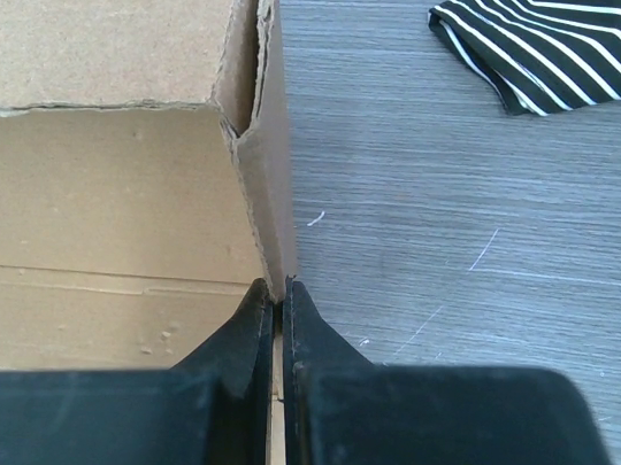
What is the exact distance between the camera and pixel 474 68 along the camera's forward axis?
10.59 inches

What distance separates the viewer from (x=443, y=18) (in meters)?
0.269

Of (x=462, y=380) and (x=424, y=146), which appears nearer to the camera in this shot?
(x=462, y=380)

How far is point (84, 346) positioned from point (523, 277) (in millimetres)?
238

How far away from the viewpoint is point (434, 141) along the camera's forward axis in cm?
26.5

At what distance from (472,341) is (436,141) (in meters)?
0.113

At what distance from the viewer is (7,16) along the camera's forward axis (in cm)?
9.6

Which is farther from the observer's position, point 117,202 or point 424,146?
point 424,146

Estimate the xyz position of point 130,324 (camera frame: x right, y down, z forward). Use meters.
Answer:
(-0.095, 0.049, 0.234)

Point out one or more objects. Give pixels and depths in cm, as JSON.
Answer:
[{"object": "paper box", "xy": [83, 193], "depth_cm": 19.1}, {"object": "striped cloth", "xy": [565, 21], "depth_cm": 26.0}, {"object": "table", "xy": [415, 216], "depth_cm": 25.7}]

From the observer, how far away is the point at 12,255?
0.224 metres

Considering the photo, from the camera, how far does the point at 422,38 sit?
278mm

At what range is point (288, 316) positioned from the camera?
0.357ft

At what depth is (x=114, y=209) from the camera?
0.650ft

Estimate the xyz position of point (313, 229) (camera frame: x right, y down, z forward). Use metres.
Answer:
(0.001, -0.002, 0.258)

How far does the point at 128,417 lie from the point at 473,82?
28.2 centimetres

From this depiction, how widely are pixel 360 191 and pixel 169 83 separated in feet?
0.610

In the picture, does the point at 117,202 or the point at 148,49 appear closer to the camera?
the point at 148,49
